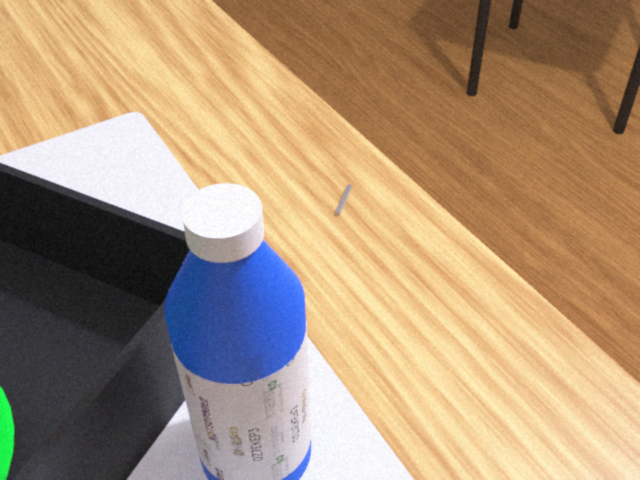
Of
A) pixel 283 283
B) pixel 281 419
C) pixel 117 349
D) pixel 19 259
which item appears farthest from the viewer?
pixel 19 259

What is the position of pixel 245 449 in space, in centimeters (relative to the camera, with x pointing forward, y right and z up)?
(35.4, -3.4, -9.7)

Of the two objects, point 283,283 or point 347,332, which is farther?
point 347,332

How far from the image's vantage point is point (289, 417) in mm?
351

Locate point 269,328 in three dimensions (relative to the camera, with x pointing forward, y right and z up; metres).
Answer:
(0.305, -0.020, -0.035)

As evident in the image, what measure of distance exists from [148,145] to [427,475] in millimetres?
338

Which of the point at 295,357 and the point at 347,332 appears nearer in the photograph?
the point at 295,357

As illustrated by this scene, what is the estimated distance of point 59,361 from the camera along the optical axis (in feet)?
1.48

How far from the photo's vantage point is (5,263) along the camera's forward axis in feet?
1.66

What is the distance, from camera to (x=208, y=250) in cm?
28.3

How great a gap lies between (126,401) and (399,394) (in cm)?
15.3

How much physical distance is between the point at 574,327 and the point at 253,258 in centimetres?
25.4

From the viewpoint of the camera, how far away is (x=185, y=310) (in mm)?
305

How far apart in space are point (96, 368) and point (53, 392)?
27 millimetres

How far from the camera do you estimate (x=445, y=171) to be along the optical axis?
180.4 cm

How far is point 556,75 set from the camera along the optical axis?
81.94 inches

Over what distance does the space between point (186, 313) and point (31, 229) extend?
23.3 cm

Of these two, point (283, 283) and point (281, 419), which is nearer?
point (283, 283)

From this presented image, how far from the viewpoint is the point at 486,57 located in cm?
215.0

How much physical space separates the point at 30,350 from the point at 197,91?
0.28 meters

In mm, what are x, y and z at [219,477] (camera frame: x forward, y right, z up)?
(382, -50, -118)

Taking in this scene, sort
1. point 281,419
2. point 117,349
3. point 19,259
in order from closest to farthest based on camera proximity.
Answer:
point 281,419 < point 117,349 < point 19,259

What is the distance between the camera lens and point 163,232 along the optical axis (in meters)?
0.42
